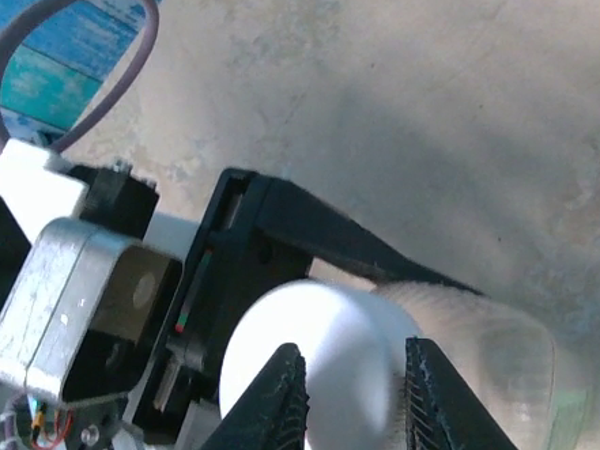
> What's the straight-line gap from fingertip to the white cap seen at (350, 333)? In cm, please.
0.6 cm
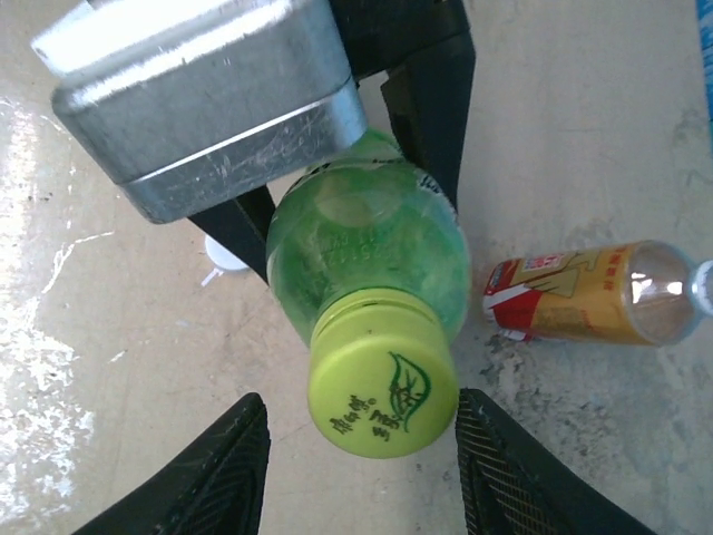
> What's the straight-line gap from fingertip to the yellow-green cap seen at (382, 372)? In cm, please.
2.0 cm
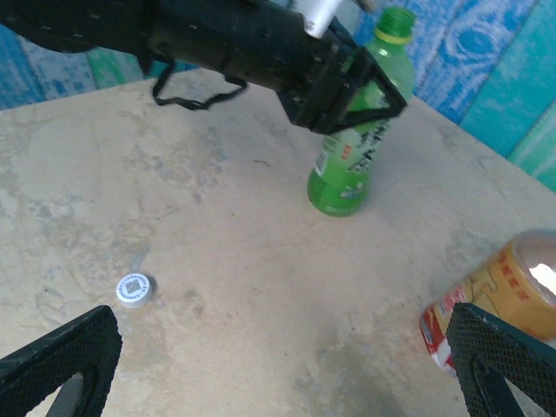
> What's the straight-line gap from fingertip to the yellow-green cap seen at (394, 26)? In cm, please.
24.6 cm
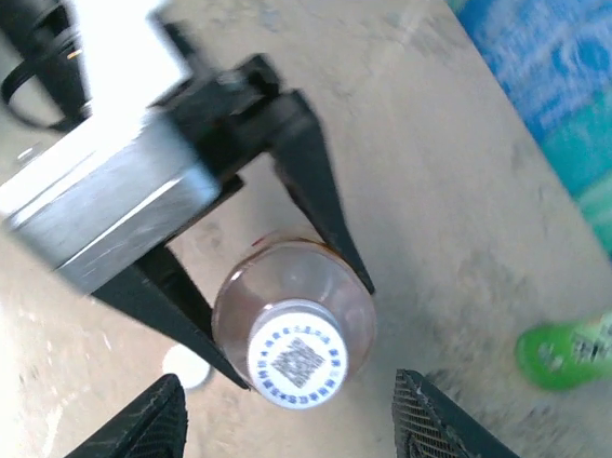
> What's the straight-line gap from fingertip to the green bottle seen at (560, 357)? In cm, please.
40.0 cm
